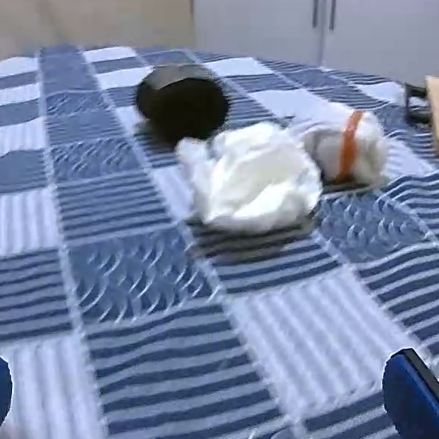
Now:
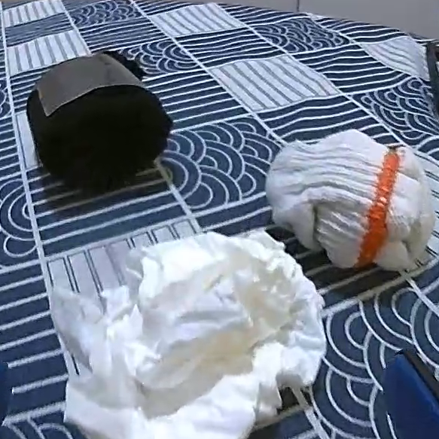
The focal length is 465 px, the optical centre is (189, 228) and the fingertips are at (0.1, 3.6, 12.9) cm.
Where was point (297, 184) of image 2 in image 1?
[303, 127]
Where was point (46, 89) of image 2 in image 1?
[154, 80]
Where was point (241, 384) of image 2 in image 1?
[275, 189]
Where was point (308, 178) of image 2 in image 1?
[310, 122]
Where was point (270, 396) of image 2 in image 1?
[290, 200]
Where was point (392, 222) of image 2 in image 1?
[357, 141]
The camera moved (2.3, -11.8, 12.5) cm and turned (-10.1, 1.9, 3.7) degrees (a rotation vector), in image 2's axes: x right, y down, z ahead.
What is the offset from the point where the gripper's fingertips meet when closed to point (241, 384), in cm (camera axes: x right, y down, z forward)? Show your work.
Same point in image 1: (275, 189)
Lens distortion: small
Without the rotation = (275, 189) rotated by (10.1, -1.9, -3.7) degrees = (256, 100)
Shift in y = 100 - 384 = -284 px
Pixels from centre = 100 - 228 = -128 px
Depth = (focal length * move down - pixels from centre * move ahead) / shift = (465 * (-11.8) - (-128) * 12.5) / (-284) = (-5487 - (-1600)) / (-284) = -3887 / (-284) = 13.7 cm
Right of the camera ≈ 1.6 cm
Down from the camera ≈ 4.8 cm
Offset = (right, down, depth) - fingertips = (1.6, 4.8, 13.7) - (0.1, 3.6, 12.9) = (1.5, 1.2, 0.8) cm
Is that point where the fingertips would close? maybe
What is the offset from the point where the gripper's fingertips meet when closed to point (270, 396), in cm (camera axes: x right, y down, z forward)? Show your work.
Same point in image 1: (290, 200)
Lens distortion: significant, but it mostly cancels in the depth
Without the rotation = (290, 200) rotated by (10.1, -1.9, -3.7) degrees = (272, 110)
Shift in y = 110 - 396 = -286 px
Pixels from centre = 110 - 228 = -118 px
Depth = (focal length * move down - pixels from centre * move ahead) / shift = (465 * (-11.8) - (-118) * 12.5) / (-286) = (-5487 - (-1475)) / (-286) = -4012 / (-286) = 14.0 cm
Right of the camera ≈ 2.6 cm
Down from the camera ≈ 5.4 cm
Offset = (right, down, depth) - fingertips = (2.6, 5.4, 14.0) - (0.1, 3.6, 12.9) = (2.5, 1.8, 1.1) cm
Is that point where the fingertips would close? no
